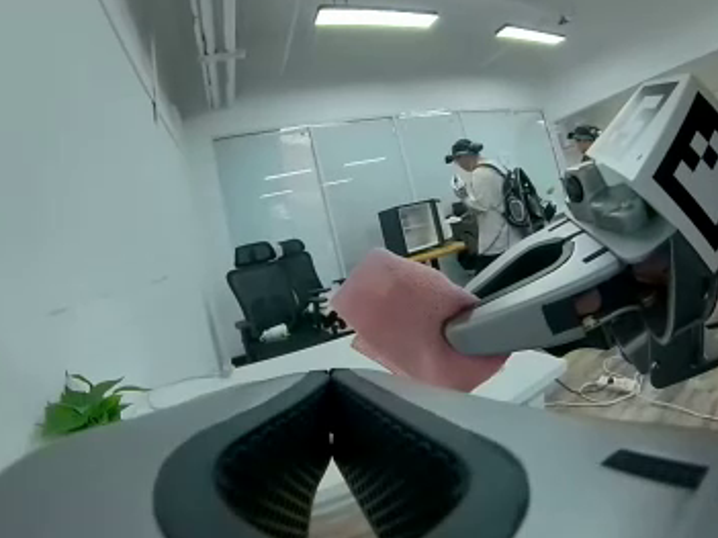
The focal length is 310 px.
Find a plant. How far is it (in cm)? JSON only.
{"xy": [97, 406], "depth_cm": 41.6}
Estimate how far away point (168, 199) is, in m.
1.84
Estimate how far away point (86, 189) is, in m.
0.76
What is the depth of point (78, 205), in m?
0.69
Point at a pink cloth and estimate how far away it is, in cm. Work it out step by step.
Position in the image: (395, 303)
Edges: (350, 278), (492, 375)
Size in pixels = sqrt((492 - 350)^2 + (375 - 278)^2) = 172 px
True size ≈ 11.0 cm
Distance = focal length * true size / size in pixels = 310 * 11.0 / 172 = 19.8 cm
